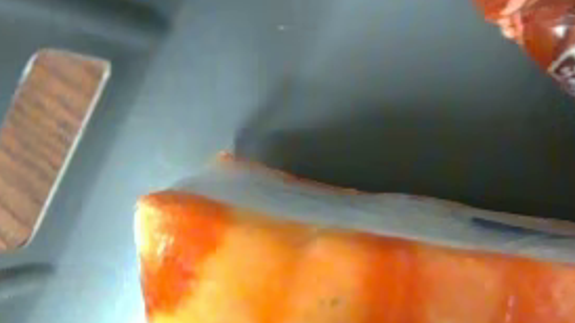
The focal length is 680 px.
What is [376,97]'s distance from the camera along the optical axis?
0.098 meters

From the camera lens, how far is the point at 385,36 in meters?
0.097

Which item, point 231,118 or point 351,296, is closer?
point 351,296

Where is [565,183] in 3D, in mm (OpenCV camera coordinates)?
(38, 3, 90)

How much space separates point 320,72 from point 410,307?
0.045 metres

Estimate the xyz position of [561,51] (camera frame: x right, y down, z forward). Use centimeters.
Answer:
(3.2, -1.3, 7.8)

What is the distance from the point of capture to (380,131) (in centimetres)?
9.8

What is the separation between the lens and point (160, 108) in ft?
0.352

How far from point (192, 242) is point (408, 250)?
0.073 feet

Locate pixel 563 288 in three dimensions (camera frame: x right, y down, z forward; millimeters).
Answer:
(27, 12, 63)

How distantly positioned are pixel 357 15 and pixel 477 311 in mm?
50

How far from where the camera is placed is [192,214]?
0.236 feet

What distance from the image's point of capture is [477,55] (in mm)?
94

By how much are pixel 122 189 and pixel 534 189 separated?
6.2 cm

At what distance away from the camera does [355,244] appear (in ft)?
0.219

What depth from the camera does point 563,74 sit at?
0.078m

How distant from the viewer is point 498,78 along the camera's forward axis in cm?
9.3

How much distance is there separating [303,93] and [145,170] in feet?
0.091

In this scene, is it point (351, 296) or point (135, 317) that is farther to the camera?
point (135, 317)

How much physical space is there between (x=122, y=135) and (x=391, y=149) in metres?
0.042
